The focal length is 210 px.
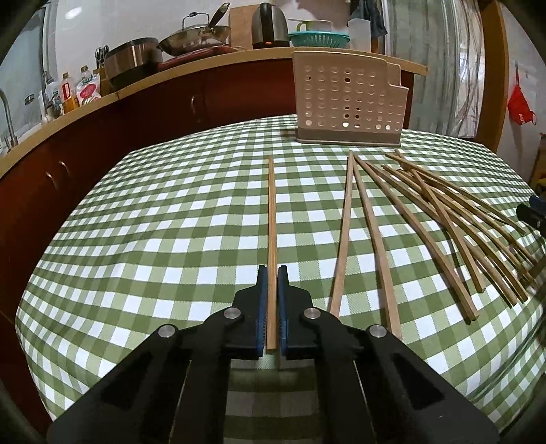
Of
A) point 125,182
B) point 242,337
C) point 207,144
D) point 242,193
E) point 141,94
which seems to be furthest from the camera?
point 141,94

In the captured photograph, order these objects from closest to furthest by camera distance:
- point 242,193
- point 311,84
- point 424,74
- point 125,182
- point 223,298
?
point 223,298, point 242,193, point 311,84, point 125,182, point 424,74

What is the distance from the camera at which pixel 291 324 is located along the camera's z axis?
70 millimetres

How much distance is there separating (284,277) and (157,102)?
2.572 ft

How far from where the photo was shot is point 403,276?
127 millimetres

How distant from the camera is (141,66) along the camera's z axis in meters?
0.58

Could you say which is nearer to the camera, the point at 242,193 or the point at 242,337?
the point at 242,337

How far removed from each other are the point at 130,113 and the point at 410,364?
36.84 inches

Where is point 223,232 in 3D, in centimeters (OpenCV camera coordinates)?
(-4.2, 1.0, 17.5)

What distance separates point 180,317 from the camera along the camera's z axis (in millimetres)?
118

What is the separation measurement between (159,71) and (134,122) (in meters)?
0.24

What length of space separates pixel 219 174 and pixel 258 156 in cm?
6.5

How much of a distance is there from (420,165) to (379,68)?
155mm

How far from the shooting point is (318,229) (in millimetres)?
171

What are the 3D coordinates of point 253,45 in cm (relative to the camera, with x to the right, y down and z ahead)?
(-7.8, -68.3, 61.2)

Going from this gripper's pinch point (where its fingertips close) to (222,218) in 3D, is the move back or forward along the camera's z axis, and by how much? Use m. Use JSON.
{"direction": "forward", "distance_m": 0.059}

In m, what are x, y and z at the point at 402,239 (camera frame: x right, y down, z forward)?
(0.107, 0.016, 0.150)

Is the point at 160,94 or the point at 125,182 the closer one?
the point at 125,182

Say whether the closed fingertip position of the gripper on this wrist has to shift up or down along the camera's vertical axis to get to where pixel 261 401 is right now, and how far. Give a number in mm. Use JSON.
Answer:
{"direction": "down", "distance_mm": 58}

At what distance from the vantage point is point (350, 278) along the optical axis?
0.13 m

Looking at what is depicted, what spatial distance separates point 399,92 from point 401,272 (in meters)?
0.28

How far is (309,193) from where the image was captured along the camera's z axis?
21.0cm

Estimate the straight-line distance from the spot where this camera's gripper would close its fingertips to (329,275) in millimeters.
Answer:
39

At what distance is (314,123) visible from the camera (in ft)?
0.96

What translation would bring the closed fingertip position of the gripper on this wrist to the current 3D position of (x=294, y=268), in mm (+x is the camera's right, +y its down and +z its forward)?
(15, -1, 13)

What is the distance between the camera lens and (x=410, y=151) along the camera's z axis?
0.937 feet
